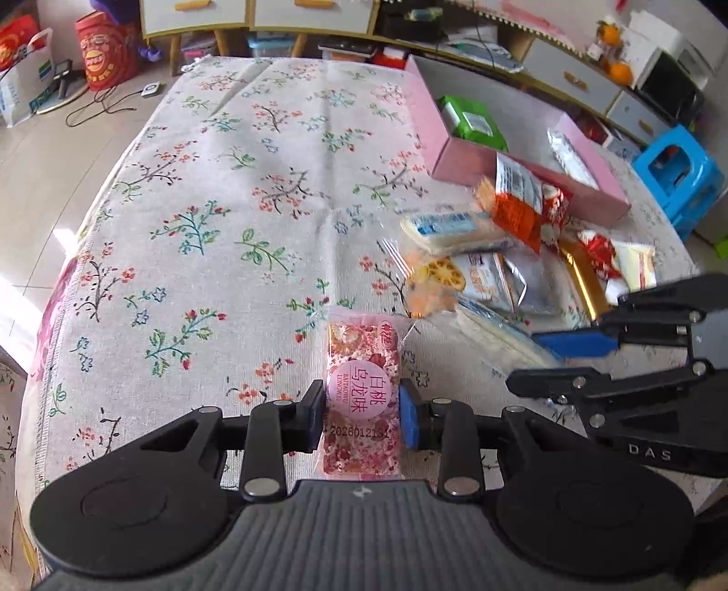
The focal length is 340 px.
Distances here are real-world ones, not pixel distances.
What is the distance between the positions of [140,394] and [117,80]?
1.358 meters

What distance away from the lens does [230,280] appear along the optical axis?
0.621 feet

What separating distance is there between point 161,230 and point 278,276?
92 millimetres

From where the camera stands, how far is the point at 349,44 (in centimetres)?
83.9

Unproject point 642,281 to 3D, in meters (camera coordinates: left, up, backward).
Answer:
(-0.266, 0.026, -0.237)

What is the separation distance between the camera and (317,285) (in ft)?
0.651

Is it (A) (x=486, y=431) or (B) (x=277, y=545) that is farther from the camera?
(A) (x=486, y=431)

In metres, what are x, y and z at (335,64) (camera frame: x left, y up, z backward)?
(0.032, 0.312, -0.348)

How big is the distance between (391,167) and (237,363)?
196mm

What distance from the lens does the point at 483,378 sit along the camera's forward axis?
0.190 meters

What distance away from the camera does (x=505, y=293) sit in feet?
0.680

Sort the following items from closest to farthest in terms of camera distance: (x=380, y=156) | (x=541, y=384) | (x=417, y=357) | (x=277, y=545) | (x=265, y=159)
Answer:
(x=277, y=545), (x=541, y=384), (x=417, y=357), (x=265, y=159), (x=380, y=156)

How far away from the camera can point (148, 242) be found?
189 mm

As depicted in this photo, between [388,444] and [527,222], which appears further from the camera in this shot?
[527,222]

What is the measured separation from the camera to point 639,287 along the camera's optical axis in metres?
0.236

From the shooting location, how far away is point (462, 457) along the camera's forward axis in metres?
0.069

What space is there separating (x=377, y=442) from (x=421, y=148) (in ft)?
0.850

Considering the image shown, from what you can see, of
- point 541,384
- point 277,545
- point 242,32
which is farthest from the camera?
point 242,32

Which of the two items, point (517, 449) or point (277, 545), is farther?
point (517, 449)

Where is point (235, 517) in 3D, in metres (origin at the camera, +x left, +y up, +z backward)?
(0.023, -0.039, -0.051)

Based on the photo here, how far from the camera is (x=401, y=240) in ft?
0.746

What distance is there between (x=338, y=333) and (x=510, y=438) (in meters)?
0.089

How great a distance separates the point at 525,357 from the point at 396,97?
1.050 ft
